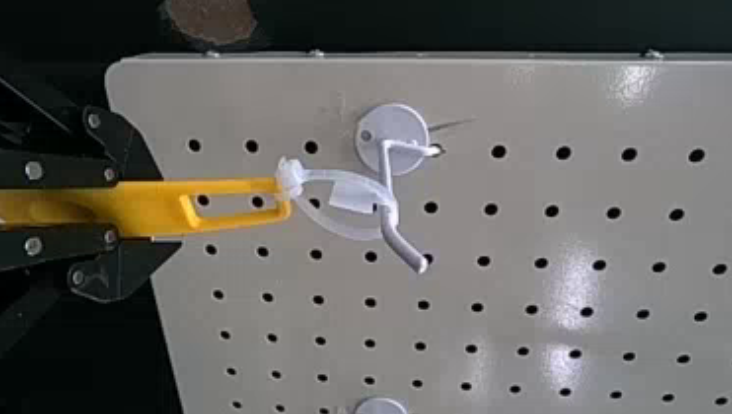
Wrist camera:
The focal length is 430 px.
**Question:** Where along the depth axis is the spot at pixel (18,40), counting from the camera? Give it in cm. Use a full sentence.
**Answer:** From where the picture was taken, the spot at pixel (18,40) is about 22.5 centimeters away.

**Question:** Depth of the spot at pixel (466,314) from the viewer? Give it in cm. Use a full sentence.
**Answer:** The distance from the camera to the spot at pixel (466,314) is 23.6 centimeters.

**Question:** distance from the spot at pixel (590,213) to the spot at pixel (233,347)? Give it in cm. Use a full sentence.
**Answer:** The straight-line distance between the spot at pixel (590,213) and the spot at pixel (233,347) is 21.2 centimeters.

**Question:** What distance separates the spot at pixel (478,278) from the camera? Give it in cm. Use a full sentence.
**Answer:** Along the camera's viewing axis, the spot at pixel (478,278) is 22.7 centimeters out.

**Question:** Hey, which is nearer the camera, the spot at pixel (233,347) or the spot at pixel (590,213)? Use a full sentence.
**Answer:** Of the spot at pixel (233,347) and the spot at pixel (590,213), the lower depth value goes to the spot at pixel (590,213).

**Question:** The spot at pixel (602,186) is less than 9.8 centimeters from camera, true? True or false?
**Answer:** false

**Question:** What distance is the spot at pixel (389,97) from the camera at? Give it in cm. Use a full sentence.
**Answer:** Looking through the camera, the spot at pixel (389,97) is about 19.3 centimeters away.

